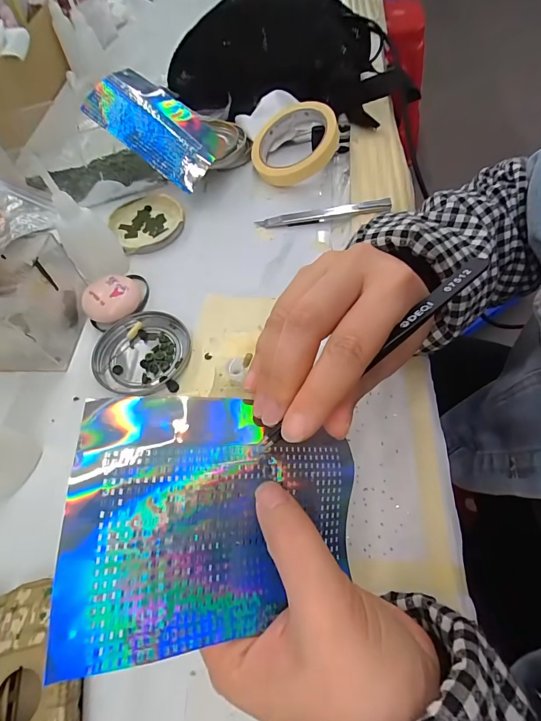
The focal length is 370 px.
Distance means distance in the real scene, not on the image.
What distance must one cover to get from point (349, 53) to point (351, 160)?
0.532 feet

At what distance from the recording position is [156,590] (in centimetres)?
13.8

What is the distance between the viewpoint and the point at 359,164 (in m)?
0.419

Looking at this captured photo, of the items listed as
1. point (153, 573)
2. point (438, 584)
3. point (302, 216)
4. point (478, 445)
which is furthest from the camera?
point (302, 216)

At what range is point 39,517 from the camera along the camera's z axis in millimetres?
258

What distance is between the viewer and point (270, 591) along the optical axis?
153 millimetres

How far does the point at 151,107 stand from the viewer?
38.1 centimetres

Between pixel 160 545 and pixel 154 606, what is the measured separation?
21 mm

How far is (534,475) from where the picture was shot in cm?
25.7

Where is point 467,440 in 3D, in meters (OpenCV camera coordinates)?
(0.244, 0.100, 0.441)

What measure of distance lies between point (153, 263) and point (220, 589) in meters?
0.327

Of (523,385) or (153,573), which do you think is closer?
(153,573)

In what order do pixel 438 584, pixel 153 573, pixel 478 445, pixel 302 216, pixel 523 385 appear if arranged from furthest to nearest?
pixel 302 216
pixel 478 445
pixel 523 385
pixel 438 584
pixel 153 573

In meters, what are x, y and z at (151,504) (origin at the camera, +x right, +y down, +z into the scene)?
(-0.047, 0.058, 0.146)

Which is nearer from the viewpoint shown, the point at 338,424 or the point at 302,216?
the point at 338,424

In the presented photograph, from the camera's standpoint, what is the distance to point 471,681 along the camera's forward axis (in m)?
0.112

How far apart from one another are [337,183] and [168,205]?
18.8 centimetres

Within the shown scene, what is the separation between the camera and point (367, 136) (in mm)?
446

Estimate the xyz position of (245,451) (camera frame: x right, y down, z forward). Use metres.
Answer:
(-0.011, 0.042, 0.167)

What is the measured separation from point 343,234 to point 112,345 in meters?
0.243

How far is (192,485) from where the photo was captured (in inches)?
6.05

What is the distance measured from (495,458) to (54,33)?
812mm

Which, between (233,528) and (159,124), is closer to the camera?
(233,528)
